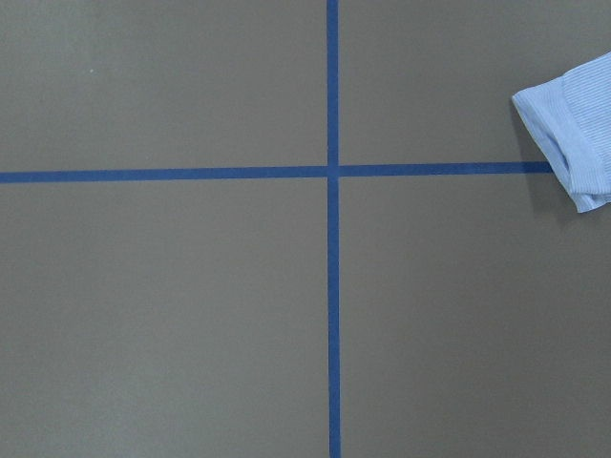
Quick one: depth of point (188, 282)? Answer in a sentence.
Point (188, 282) is at a depth of 39.9 cm.

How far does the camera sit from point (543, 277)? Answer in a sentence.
Along the camera's viewing axis, point (543, 277) is 38.2 cm out.

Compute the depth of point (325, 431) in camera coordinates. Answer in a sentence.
Measured from the camera, point (325, 431) is 39.4 cm away.

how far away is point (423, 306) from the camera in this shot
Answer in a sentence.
Point (423, 306) has a depth from the camera of 38.8 cm.

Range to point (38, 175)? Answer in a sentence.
The picture puts point (38, 175) at a depth of 40.4 cm.

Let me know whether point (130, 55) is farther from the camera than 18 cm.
Yes.

